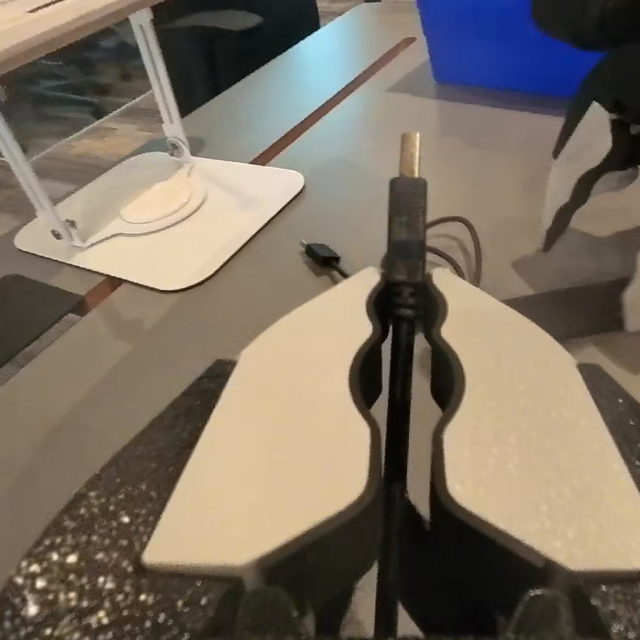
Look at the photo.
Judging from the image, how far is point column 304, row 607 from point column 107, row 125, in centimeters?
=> Approximately 296.9 cm.
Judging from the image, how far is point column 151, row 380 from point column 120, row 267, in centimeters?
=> Approximately 13.0 cm.
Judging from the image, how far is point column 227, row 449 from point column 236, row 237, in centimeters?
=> Approximately 36.8 cm.
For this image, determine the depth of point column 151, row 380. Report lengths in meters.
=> Point column 151, row 380 sits about 0.348 m away.
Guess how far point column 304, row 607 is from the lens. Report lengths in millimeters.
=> About 73 mm from the camera.
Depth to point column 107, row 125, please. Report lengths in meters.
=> I'd say 2.714 m.
